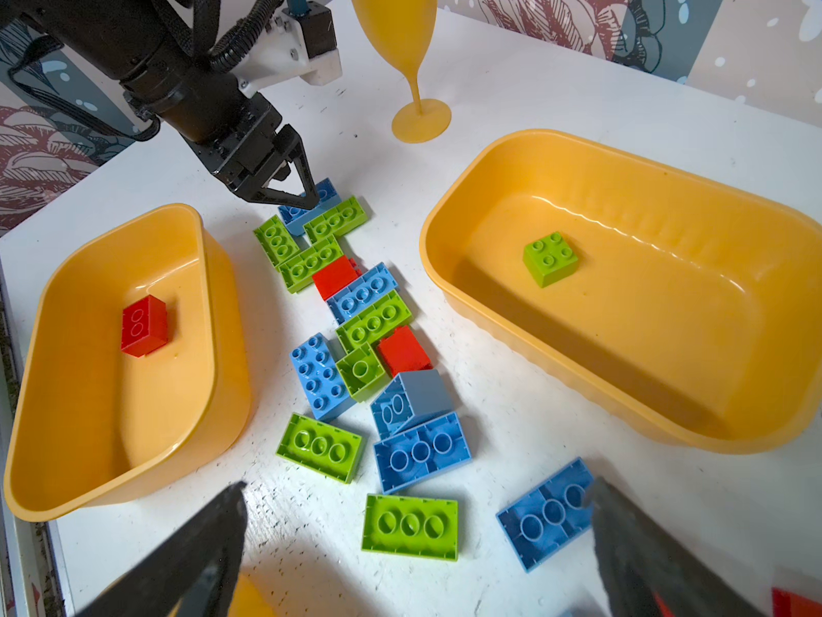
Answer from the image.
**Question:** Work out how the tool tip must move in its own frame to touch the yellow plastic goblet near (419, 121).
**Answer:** 0.6 cm right, 8.2 cm up, 41.1 cm forward

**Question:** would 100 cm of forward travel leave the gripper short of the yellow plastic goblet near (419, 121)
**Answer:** no

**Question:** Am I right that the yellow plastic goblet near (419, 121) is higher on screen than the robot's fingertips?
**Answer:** yes

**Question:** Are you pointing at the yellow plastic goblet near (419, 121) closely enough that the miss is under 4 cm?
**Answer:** no

